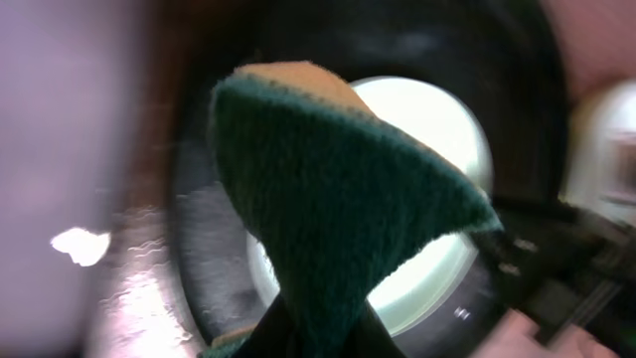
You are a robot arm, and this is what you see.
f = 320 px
the spot at pixel (x=450, y=89) distance from the spot at pixel (x=203, y=272) (cm) = 21.7
depth of the spot at pixel (x=573, y=265) (cm) = 18.9
the spot at pixel (x=410, y=230) depth (cm) = 7.0
more distant: the spot at pixel (x=190, y=120) or the spot at pixel (x=450, y=89) = spot at pixel (x=450, y=89)
proximity winner the spot at pixel (x=584, y=97) vs the spot at pixel (x=546, y=34) = spot at pixel (x=546, y=34)
estimated 3D distance, the spot at pixel (x=546, y=34) to the spot at pixel (x=410, y=230) (cm) = 30.8
depth reading for the spot at pixel (x=203, y=272) (cm) = 19.1
Euclidean distance the spot at pixel (x=573, y=265) to the spot at pixel (x=190, y=120) (cm) = 23.4
